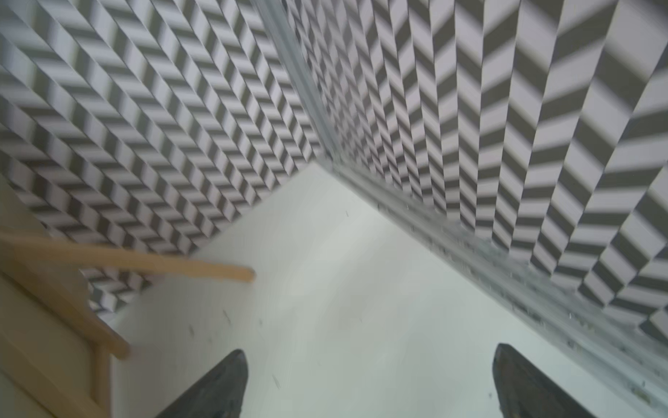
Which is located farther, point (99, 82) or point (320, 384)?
point (99, 82)

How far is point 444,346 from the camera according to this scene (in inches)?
8.85

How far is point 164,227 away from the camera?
47.0cm

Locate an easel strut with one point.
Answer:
[160, 264]

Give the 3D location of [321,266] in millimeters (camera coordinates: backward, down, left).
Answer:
(-339, 75, 15)

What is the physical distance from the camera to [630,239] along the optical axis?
16.9 centimetres

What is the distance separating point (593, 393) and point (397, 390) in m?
0.156

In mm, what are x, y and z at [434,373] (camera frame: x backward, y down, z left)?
(-213, 141, -93)

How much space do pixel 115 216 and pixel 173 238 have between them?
8.9 cm

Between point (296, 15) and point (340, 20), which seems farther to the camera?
point (296, 15)

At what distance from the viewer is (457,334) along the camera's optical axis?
0.746ft

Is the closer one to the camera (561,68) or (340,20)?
(561,68)

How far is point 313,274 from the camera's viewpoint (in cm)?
33.4

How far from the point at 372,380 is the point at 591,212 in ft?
0.770

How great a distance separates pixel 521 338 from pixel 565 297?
8.4 cm

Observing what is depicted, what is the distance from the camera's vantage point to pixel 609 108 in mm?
143

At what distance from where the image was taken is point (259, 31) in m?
0.424

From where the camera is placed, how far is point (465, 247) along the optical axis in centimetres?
31.0
